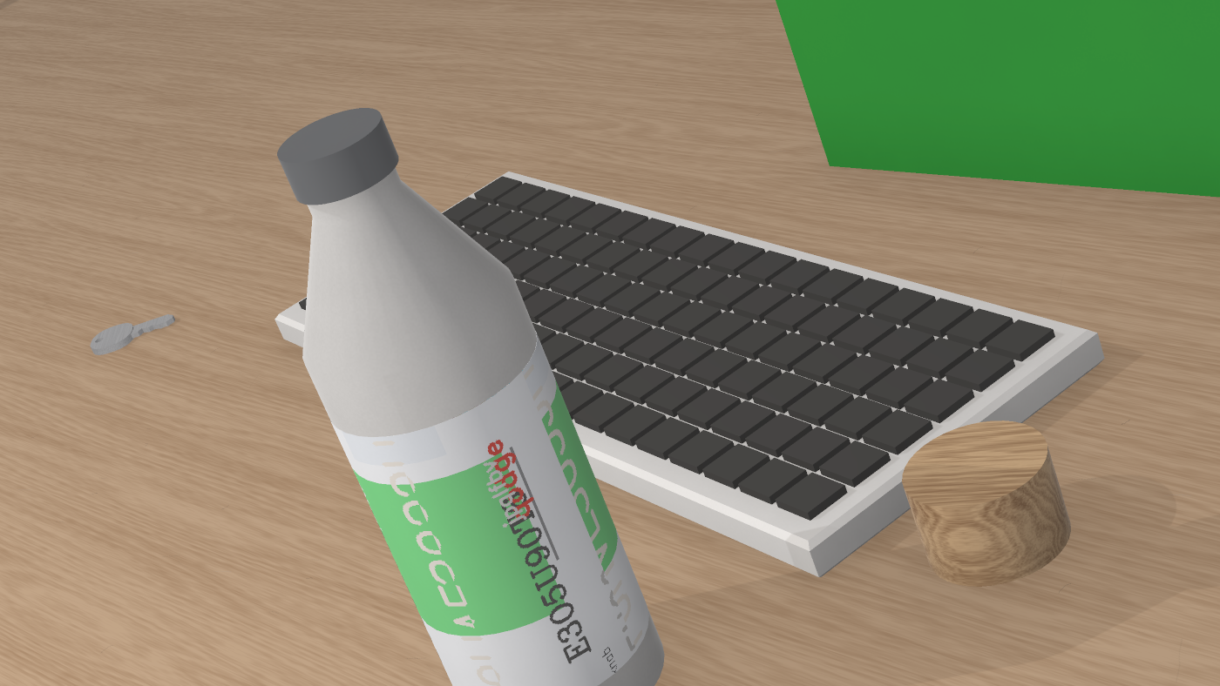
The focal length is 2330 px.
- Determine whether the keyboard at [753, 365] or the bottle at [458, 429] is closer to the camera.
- The bottle.
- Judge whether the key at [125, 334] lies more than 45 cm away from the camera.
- Yes.
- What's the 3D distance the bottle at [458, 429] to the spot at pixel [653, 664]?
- Approx. 11 cm.
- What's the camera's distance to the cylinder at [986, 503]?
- Approx. 67 cm.
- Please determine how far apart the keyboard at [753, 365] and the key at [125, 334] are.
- Approx. 37 cm.
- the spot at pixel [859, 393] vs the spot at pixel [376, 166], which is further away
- The spot at pixel [859, 393].
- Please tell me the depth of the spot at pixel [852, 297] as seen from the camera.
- Approx. 83 cm.
